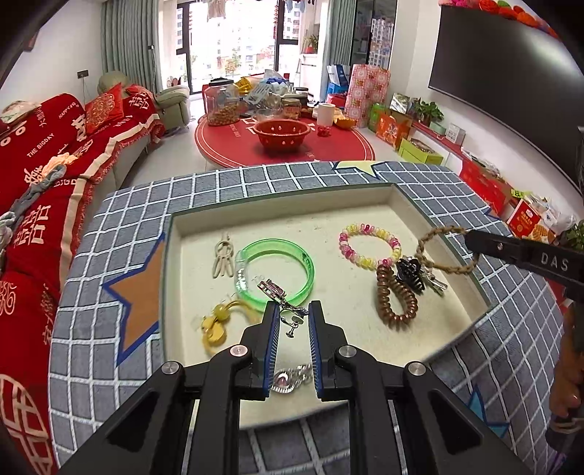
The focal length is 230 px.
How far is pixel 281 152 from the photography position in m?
0.644

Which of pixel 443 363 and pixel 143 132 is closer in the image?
pixel 443 363

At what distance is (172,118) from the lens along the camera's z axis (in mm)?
1690

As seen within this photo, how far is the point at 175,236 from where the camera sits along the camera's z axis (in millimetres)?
214

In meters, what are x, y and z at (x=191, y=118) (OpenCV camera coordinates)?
(-1.331, -1.706, 2.335)

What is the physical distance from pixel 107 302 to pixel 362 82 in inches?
101.78

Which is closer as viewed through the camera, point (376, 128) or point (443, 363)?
point (443, 363)

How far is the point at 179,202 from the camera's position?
0.285 metres

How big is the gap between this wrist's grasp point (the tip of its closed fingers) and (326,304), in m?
0.068

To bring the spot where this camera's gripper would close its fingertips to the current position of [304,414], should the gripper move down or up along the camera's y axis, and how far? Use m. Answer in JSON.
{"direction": "down", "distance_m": 0.064}

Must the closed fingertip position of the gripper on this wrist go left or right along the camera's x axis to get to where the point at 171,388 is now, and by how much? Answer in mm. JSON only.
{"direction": "left", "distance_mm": 39}

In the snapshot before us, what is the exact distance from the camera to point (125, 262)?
209 millimetres

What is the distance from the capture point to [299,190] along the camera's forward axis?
0.816 ft

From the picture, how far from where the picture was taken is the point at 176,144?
1733 mm

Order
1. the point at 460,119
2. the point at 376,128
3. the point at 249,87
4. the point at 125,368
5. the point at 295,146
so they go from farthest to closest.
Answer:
the point at 376,128, the point at 460,119, the point at 249,87, the point at 295,146, the point at 125,368

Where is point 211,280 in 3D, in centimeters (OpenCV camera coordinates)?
(-7.8, 2.9, 20.1)

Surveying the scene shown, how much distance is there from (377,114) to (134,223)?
2446 mm

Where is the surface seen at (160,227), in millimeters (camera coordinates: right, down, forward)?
(-170, -29, 249)

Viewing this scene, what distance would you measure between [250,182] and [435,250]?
0.271 meters

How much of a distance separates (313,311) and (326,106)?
955 millimetres

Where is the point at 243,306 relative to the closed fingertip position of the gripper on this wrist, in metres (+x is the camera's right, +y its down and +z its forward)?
(-0.043, 0.012, 0.052)

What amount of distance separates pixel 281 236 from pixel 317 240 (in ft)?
0.126

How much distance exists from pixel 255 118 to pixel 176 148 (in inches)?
46.13

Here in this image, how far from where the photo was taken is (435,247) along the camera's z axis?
0.757ft

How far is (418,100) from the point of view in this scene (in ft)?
5.589

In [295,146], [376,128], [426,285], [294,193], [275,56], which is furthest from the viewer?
[275,56]

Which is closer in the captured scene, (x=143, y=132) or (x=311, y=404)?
(x=311, y=404)
